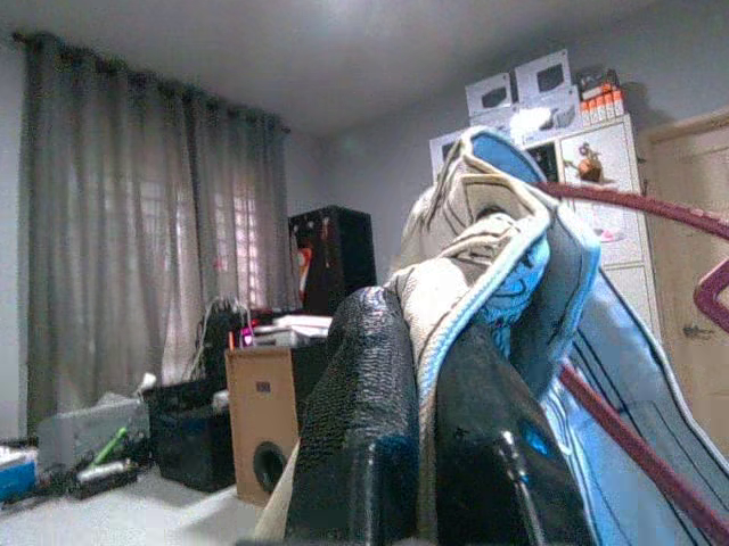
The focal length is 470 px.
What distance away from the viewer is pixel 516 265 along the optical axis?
0.085 metres

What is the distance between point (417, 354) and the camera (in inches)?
2.70

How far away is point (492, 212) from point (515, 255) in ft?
0.104

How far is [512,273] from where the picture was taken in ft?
0.279

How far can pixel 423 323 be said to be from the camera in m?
0.073

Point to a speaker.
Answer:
(262,454)

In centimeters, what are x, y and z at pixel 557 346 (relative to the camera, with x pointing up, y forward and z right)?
(-1.6, 9.8, 4.0)

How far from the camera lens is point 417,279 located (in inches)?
3.36

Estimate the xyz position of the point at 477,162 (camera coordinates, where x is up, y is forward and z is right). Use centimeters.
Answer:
(3.0, 12.8, 3.1)

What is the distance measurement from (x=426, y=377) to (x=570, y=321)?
4.6cm

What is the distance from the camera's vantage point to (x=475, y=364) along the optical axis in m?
0.064

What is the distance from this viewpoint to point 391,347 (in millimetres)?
67

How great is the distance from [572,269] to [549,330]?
1.4cm

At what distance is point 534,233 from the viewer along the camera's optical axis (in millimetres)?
86
